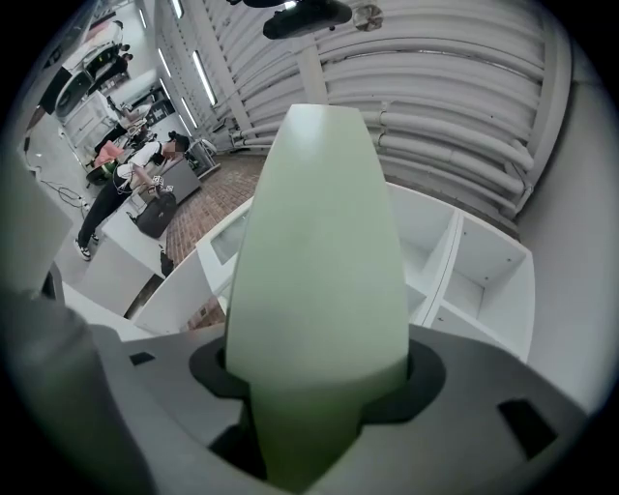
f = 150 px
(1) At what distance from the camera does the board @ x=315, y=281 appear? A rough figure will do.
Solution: 5cm.
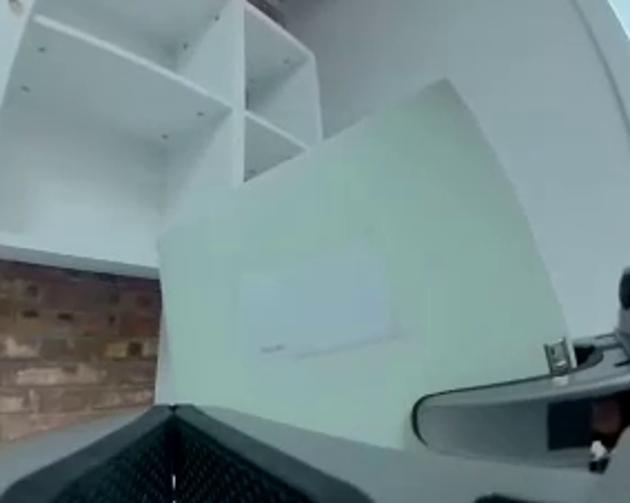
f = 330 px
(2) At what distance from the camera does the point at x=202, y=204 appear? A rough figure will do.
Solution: 61cm.
